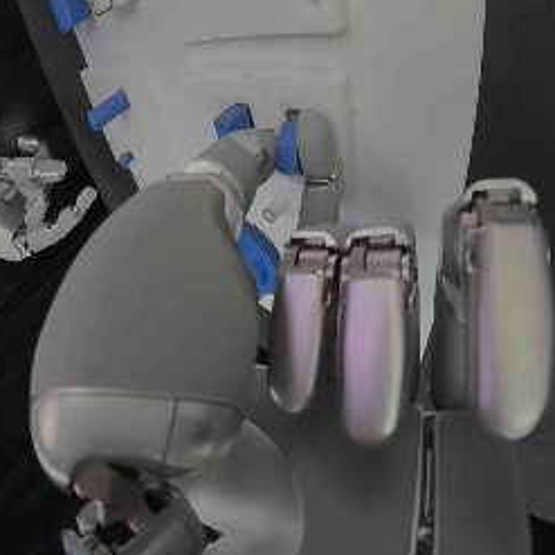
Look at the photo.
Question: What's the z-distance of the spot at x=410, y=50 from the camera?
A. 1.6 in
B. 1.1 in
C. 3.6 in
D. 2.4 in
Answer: C

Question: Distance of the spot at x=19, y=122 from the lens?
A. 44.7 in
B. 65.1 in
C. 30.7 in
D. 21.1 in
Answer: C

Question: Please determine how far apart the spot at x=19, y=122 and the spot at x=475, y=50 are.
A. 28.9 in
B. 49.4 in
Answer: B

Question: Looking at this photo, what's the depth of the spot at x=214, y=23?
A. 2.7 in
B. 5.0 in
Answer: B

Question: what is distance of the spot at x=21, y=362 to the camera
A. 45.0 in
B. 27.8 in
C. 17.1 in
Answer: A

